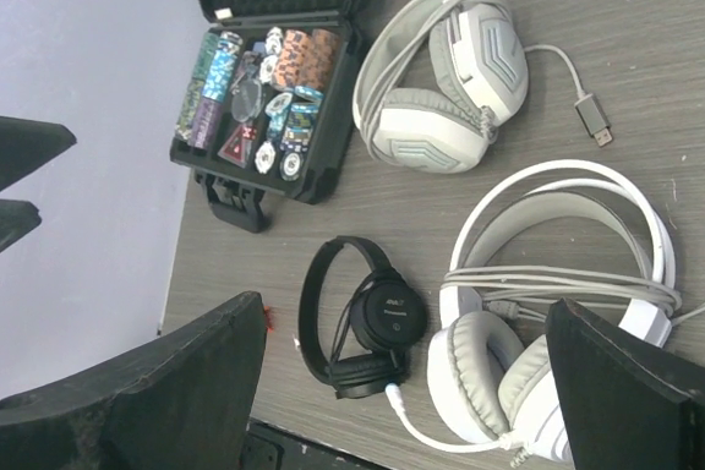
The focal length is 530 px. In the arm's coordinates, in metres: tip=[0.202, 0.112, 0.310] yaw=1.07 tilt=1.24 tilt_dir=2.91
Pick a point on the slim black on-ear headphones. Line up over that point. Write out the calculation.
Slim black on-ear headphones: at (387, 313)
Spot straight below the gripper: (665, 357)
Offset right in the picture ≈ -0.222 m
Offset up in the picture ≈ 0.046 m
Picture right, in the arm's axes = (cos(yaw), sin(yaw)) = (cos(1.07), sin(1.07)) = (0.480, 0.877)
Picture up, in the arm's axes = (-sin(yaw), cos(yaw)) = (-0.877, 0.480)
Move = offset right · picture right + offset up · picture up = -0.222 · (0.480, 0.877) + 0.046 · (-0.877, 0.480) = (-0.147, -0.173) m
Goal = tip + move = (0.202, 0.112) + (-0.147, -0.173) = (0.055, -0.061) m
Distance to move = √((-0.147)² + (-0.173)²) = 0.227 m
Lined up before moving (within 0.02 m)? 0.227 ≥ 0.02, so no
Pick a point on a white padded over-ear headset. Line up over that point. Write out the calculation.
White padded over-ear headset: at (426, 127)
Spot straight below the gripper: (665, 357)
Offset right in the picture ≈ -0.141 m
Offset up in the picture ≈ 0.187 m
Picture right, in the arm's axes = (cos(yaw), sin(yaw)) = (cos(1.07), sin(1.07)) = (0.480, 0.877)
Picture up, in the arm's axes = (-sin(yaw), cos(yaw)) = (-0.877, 0.480)
Move = offset right · picture right + offset up · picture up = -0.141 · (0.480, 0.877) + 0.187 · (-0.877, 0.480) = (-0.232, -0.034) m
Goal = tip + move = (0.202, 0.112) + (-0.232, -0.034) = (-0.030, 0.078) m
Distance to move = √((-0.232)² + (-0.034)²) = 0.234 m
Lined up before moving (within 0.02 m)? 0.234 ≥ 0.02, so no
